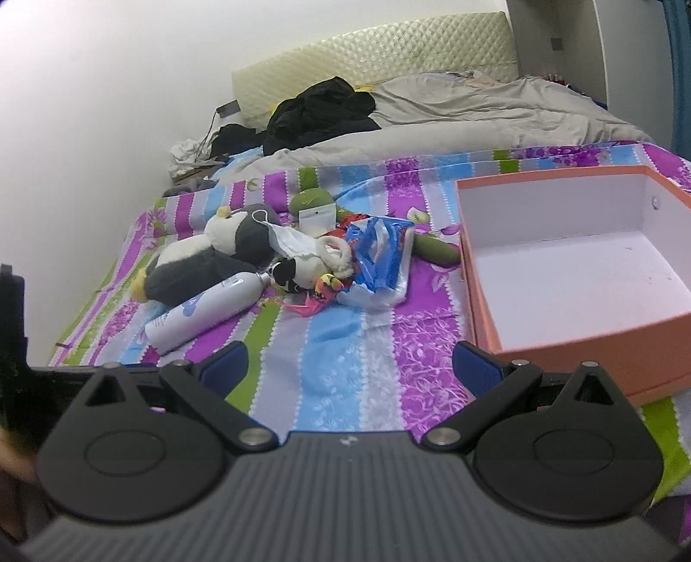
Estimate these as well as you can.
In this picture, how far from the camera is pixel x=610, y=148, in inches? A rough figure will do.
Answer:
21 inches
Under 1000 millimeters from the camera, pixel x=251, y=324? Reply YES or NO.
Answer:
YES
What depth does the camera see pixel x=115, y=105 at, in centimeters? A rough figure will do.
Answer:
127 centimeters
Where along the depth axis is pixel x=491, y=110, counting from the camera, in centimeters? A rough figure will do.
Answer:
88 centimeters
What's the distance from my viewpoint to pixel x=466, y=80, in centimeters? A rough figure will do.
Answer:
110 centimeters
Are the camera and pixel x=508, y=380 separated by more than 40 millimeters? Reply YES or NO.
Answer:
YES
